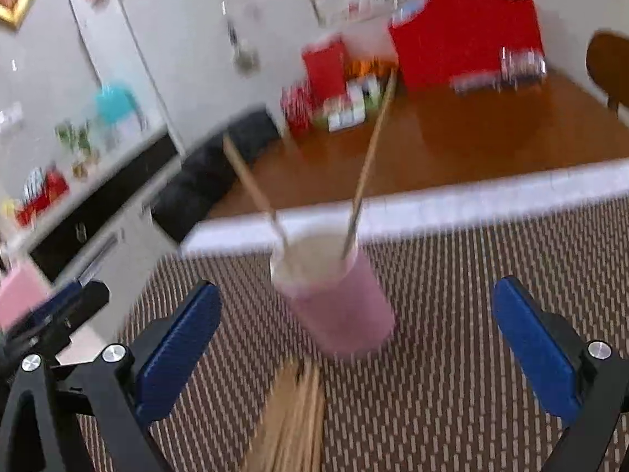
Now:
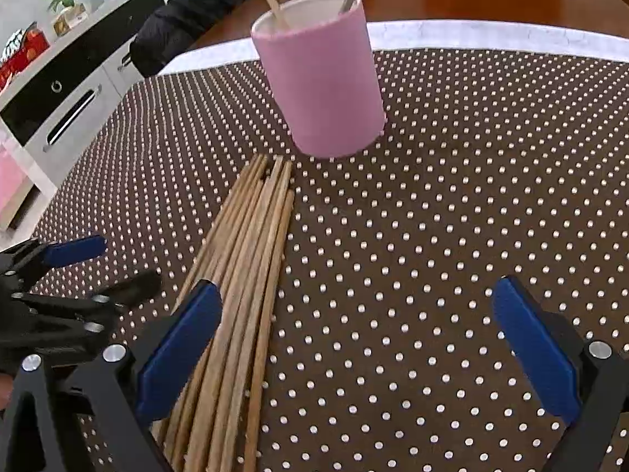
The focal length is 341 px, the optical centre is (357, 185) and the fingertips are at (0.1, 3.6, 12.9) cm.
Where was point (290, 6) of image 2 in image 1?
[298, 241]
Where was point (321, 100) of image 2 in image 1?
[338, 326]
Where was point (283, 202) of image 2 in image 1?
[316, 404]
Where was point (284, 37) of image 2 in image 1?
[302, 289]
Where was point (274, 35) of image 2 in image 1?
[292, 282]
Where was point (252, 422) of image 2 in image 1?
out of view
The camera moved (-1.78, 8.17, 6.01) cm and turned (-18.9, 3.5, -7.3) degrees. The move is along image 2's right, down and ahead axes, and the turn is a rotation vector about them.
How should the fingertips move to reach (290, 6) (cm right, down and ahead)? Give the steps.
Match in image 1: (298, 241)
Lens distortion: too large to triangulate
Depth by eye ≈ 23.7 cm
Right of the camera ≈ -5.3 cm
Down from the camera ≈ -13.9 cm
From the fingertips = (right, down, depth) - fingertips = (-5.3, -13.9, 23.7) - (0.1, 3.6, 12.9) = (-5.4, -17.5, 10.8) cm
If I closed now, would that point be between the fingertips? no
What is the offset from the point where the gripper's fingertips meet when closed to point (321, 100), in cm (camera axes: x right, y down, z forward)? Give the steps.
Match in image 1: (338, 326)
Lens distortion: too large to triangulate
Depth by eye ≈ 23.0 cm
Right of the camera ≈ -2.5 cm
Down from the camera ≈ -5.9 cm
From the fingertips = (right, down, depth) - fingertips = (-2.5, -5.9, 23.0) - (0.1, 3.6, 12.9) = (-2.6, -9.5, 10.1) cm
If I closed now, would that point be between the fingertips? no
